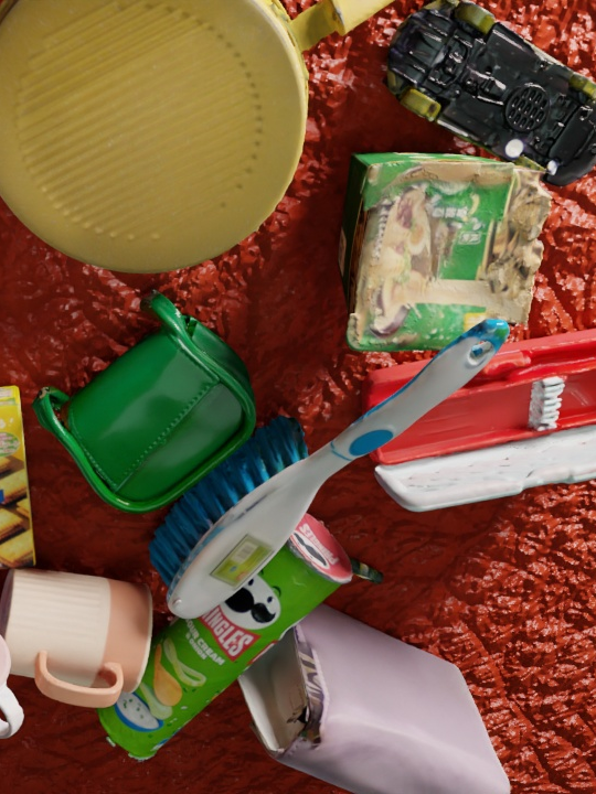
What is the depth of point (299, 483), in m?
0.65
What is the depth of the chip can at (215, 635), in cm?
78.6
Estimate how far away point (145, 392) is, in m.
0.66
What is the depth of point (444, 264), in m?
0.59
